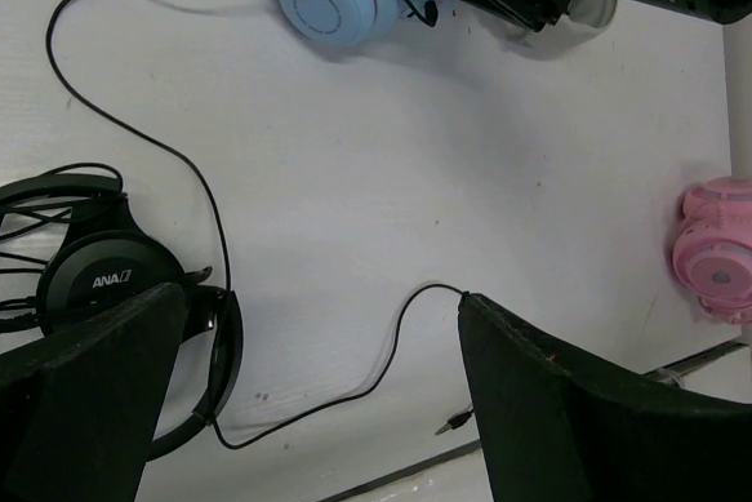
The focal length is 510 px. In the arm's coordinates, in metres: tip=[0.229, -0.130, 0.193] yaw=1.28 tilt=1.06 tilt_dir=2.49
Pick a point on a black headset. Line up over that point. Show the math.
Black headset: at (108, 262)
Spot straight below the gripper: (196, 289)
Gap right in the image ≈ -0.041 m
Gap up in the image ≈ 0.013 m
Image right, in the arm's axes = (cos(yaw), sin(yaw)) = (cos(1.28), sin(1.28)) = (0.287, 0.958)
Image up, in the arm's axes = (-sin(yaw), cos(yaw)) = (-0.958, 0.287)
Move = gap right · image right + gap up · image up = -0.041 · (0.287, 0.958) + 0.013 · (-0.958, 0.287) = (-0.024, -0.036) m
Target = tip + move = (0.229, -0.130) + (-0.024, -0.036) = (0.205, -0.166) m
Distance to move = √((-0.024)² + (-0.036)²) = 0.043 m
Lined up already (within 0.02 m)? 0.043 ≥ 0.02, so no
